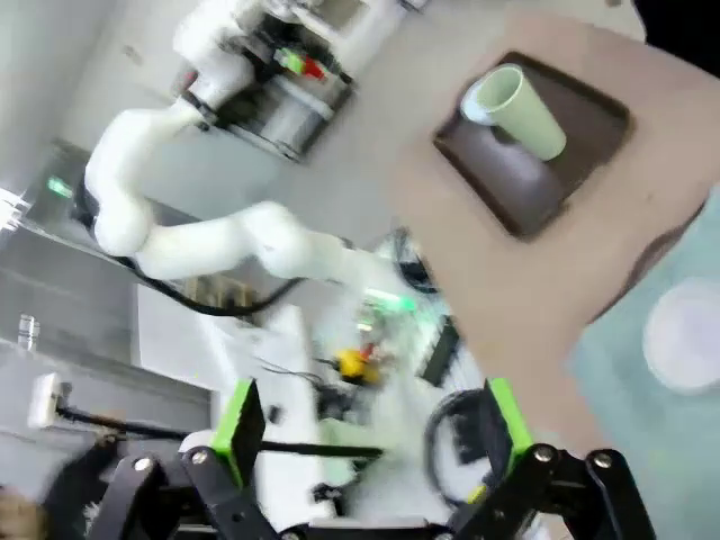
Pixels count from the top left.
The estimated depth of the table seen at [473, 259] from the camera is 68.7 cm.
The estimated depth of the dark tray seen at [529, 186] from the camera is 63.2 cm.
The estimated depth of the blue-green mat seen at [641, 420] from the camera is 37.2 cm.
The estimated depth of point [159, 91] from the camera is 351.0 cm.
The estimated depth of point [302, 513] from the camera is 91.1 cm.
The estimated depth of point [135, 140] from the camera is 71.0 cm.
